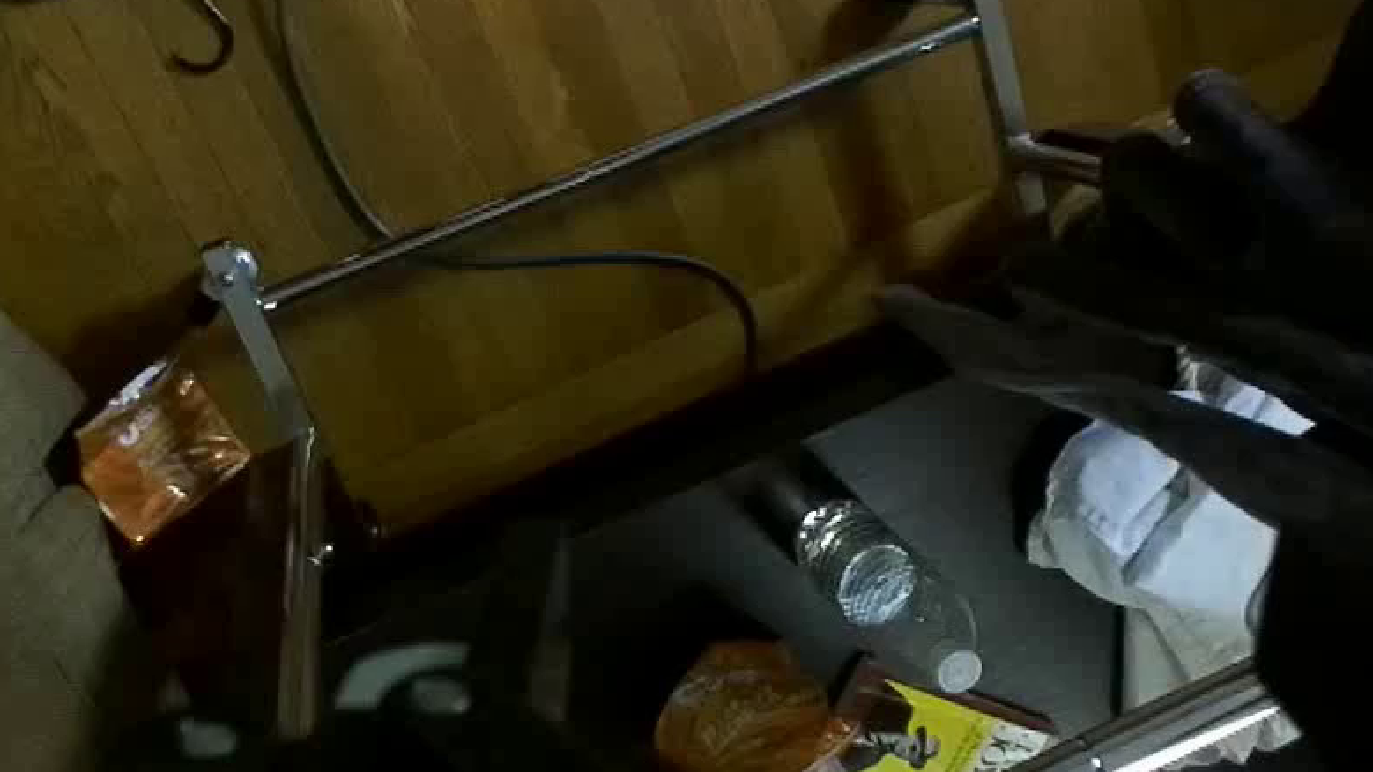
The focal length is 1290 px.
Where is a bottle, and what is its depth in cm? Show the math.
Pixel: (898, 598)
Edge pixels: (808, 511), (977, 679)
Span in the image = √((977 - 808)² + (679 - 511)²) = 238 px
True span ≈ 15.5 cm
Distance from the camera = focal length · true span / span in the image = 1290 · 15.5 / 238 = 84.0 cm
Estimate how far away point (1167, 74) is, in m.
1.362
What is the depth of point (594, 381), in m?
1.294
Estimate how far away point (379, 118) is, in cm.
116.7
